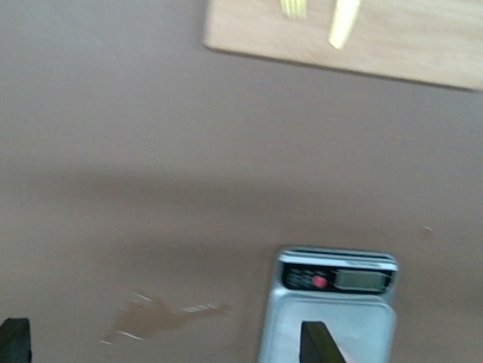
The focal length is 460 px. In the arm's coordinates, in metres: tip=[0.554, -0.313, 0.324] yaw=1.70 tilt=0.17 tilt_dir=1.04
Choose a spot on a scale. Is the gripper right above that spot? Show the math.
Scale: pixel (340, 289)
Where the gripper would land: (143, 157)
Error right in the picture ≈ 0.214 m
Error up in the picture ≈ -0.155 m
Picture right, in the arm's axes = (cos(yaw), sin(yaw)) = (cos(1.70), sin(1.70)) = (-0.129, 0.992)
Picture up, in the arm's axes = (-sin(yaw), cos(yaw)) = (-0.992, -0.129)
Move = error right · picture right + error up · picture up = 0.214 · (-0.129, 0.992) + (-0.155) · (-0.992, -0.129) = (0.126, 0.232) m
New position = tip + move = (0.554, -0.313) + (0.126, 0.232) = (0.680, -0.081) m
Length of the move = √(0.126² + 0.232²) = 0.264 m
Lined up (within 0.02 m)? 0.264 ≥ 0.02, so no
